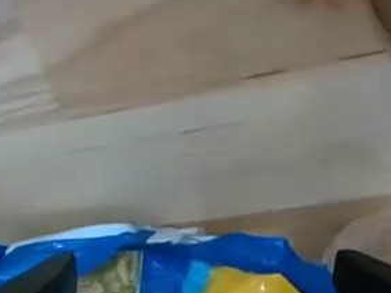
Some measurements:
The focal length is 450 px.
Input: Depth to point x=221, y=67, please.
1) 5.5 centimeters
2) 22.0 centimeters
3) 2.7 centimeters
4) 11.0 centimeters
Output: 4
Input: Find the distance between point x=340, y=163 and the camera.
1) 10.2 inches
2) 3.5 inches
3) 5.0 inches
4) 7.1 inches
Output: 3
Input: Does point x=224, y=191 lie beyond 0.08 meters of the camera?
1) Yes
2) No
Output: 1
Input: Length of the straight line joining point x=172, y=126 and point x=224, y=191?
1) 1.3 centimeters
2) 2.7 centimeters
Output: 2
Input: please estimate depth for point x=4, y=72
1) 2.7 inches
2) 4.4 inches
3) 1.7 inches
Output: 2
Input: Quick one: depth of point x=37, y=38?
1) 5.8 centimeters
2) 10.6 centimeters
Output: 2
